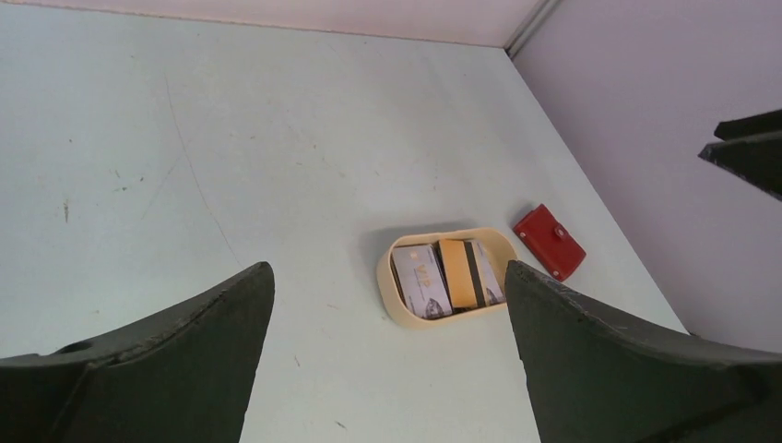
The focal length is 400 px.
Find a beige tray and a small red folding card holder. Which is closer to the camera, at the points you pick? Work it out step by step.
Beige tray: at (501, 251), depth ≈ 52.6 cm
Small red folding card holder: at (539, 230), depth ≈ 59.2 cm
Compare the depths: 52.6 < 59.2
Closer: beige tray
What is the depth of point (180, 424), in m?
0.084
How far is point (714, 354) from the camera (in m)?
0.061
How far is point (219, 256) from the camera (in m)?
0.395
